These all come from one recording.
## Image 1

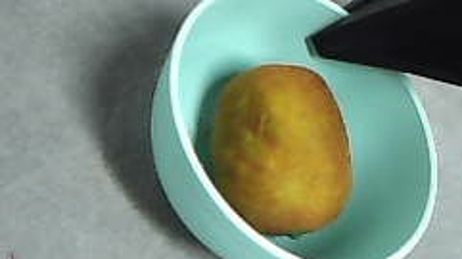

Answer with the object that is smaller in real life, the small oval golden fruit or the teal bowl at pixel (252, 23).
small oval golden fruit
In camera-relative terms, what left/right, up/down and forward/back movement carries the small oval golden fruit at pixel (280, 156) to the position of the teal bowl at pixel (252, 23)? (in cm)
1.1 left; 5.6 up; 2.7 forward
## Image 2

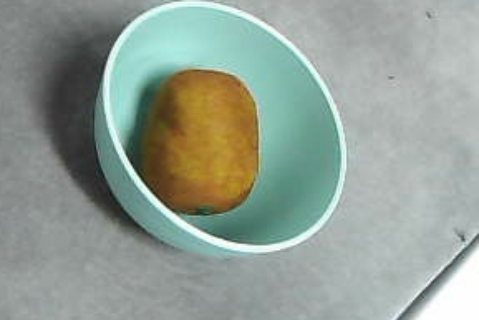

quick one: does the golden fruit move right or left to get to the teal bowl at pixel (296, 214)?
right
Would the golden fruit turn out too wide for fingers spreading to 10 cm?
Nope.
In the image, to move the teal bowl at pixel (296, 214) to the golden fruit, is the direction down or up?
up
